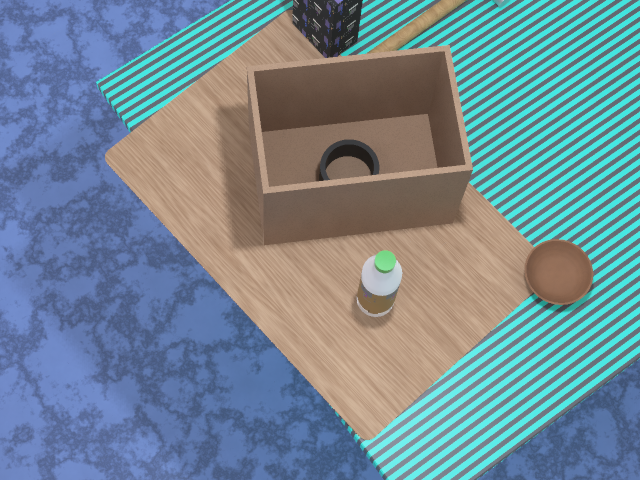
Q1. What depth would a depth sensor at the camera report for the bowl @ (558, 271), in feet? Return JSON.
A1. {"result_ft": 6.7}

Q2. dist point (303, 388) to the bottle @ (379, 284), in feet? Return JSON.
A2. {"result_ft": 3.0}

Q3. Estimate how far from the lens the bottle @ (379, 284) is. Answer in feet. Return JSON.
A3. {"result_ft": 6.2}

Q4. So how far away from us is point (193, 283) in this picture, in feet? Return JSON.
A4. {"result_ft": 9.3}

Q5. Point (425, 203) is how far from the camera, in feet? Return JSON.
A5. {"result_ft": 6.5}

